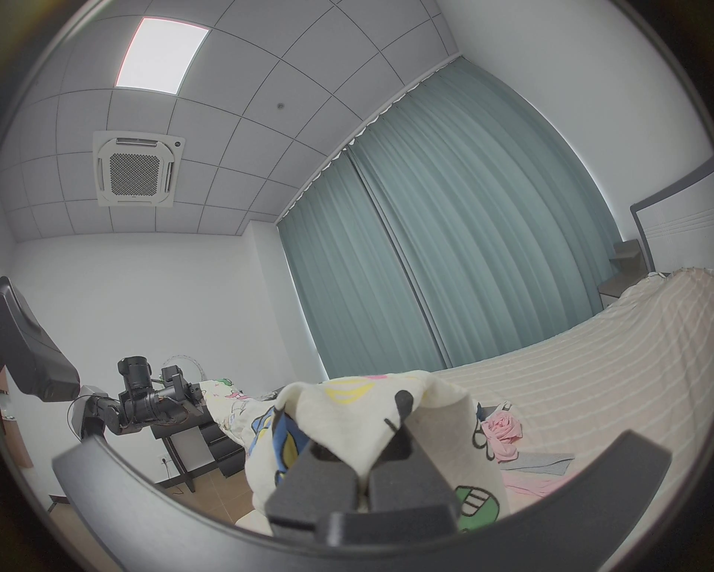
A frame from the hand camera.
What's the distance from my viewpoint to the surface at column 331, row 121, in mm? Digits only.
1631
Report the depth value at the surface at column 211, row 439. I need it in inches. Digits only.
47.6
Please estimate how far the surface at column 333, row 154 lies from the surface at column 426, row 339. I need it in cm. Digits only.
229.8
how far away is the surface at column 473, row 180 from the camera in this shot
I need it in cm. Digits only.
125.7
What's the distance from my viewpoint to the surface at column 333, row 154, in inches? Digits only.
81.0
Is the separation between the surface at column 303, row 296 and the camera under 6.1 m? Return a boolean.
True
